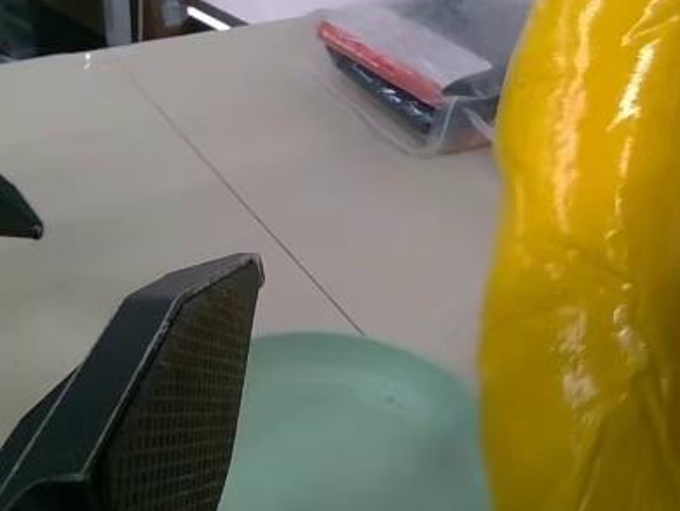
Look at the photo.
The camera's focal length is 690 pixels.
(1) How much farther away does the spot at (407, 6) sit than the spot at (145, 433)? A rough figure will do. Use a full sentence.
Solution: With the spot at (145, 433) set to zero depth, the spot at (407, 6) sits at 625 mm.
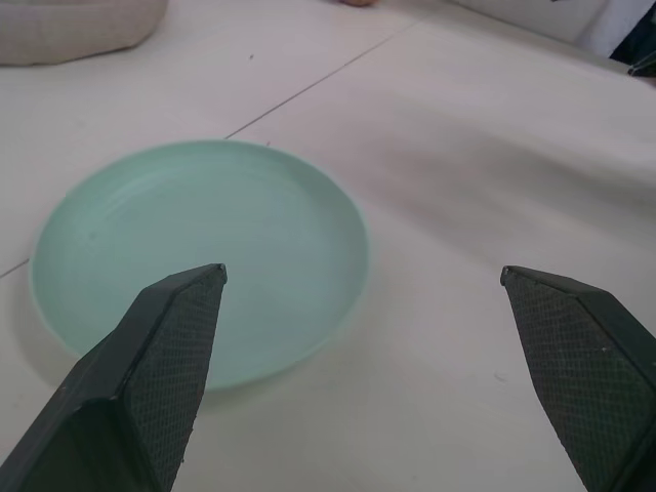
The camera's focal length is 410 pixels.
(2) How much farther away does the spot at (196, 280) sit than the spot at (146, 421)? A rough figure will do. Use a full sentence.
Solution: With the spot at (146, 421) set to zero depth, the spot at (196, 280) sits at 25 mm.
